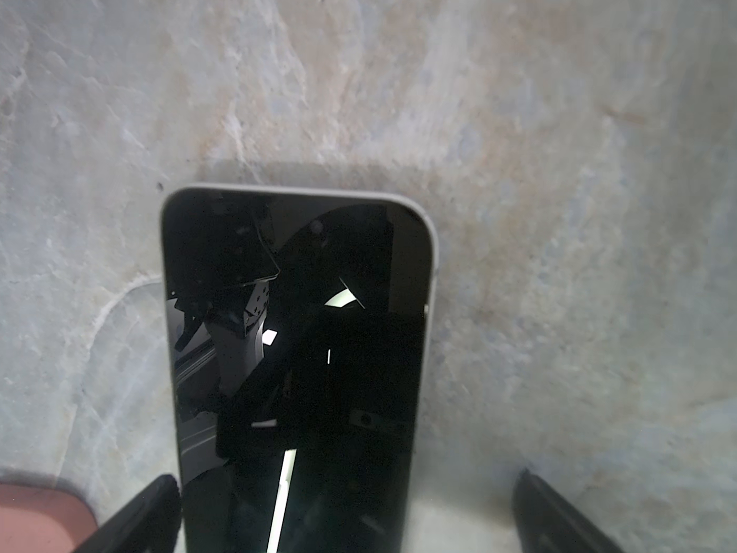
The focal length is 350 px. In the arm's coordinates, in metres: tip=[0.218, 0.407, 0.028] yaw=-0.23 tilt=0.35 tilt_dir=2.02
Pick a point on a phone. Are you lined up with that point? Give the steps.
Phone: pixel (299, 274)
Where the gripper would land: (346, 487)
Gap right in the image ≈ -0.011 m
Gap up in the image ≈ 0.056 m
Image right, in the arm's axes = (cos(yaw), sin(yaw)) = (cos(-0.23), sin(-0.23)) = (0.974, -0.228)
Image up, in the arm's axes = (-sin(yaw), cos(yaw)) = (0.228, 0.974)
Move = gap right * image right + gap up * image up = -0.011 * (0.974, -0.228) + 0.056 * (0.228, 0.974) = (0.002, 0.057) m
New position = tip + move = (0.218, 0.407) + (0.002, 0.057) = (0.220, 0.464) m
Length of the move = sqrt(0.002^2 + 0.057^2) = 0.057 m
Lined up (within 0.02 m)? 0.057 >= 0.02, so no
